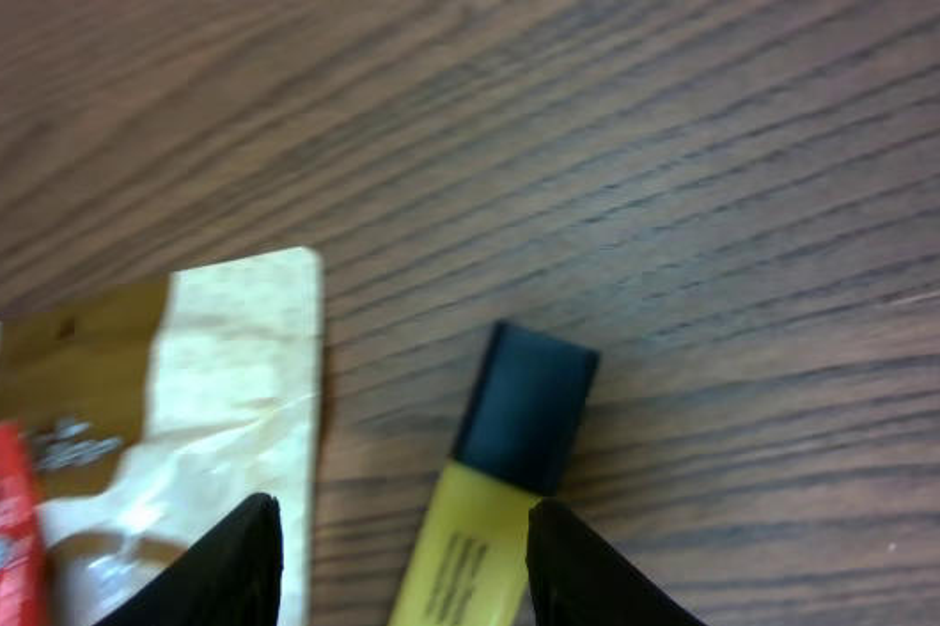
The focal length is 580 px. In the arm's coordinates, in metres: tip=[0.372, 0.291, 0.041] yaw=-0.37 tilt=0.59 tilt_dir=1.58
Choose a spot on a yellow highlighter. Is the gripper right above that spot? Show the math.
Yellow highlighter: pixel (463, 582)
Where the gripper would land: (445, 492)
Offset right in the picture ≈ 0.004 m
Offset up in the picture ≈ -0.019 m
Picture right, in the arm's axes = (cos(yaw), sin(yaw)) = (cos(-0.37), sin(-0.37)) = (0.932, -0.362)
Picture up, in the arm's axes = (-sin(yaw), cos(yaw)) = (0.362, 0.932)
Move = offset right × picture right + offset up × picture up = 0.004 × (0.932, -0.362) + (-0.019) × (0.362, 0.932) = (-0.003, -0.019) m
Goal = tip + move = (0.372, 0.291) + (-0.003, -0.019) = (0.369, 0.272) m
Distance to move = √((-0.003)² + (-0.019)²) = 0.019 m
Lined up (within 0.02 m)? 0.019 < 0.02, so yes
